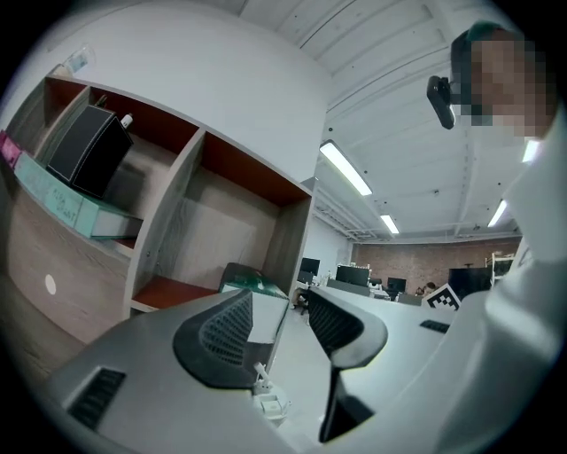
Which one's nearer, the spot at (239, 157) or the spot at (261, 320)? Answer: spot at (261, 320)
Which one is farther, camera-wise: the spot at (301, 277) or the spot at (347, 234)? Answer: spot at (347, 234)
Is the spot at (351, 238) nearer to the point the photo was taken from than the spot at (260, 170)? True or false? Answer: false
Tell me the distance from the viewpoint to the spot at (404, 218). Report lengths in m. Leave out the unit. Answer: 2.80
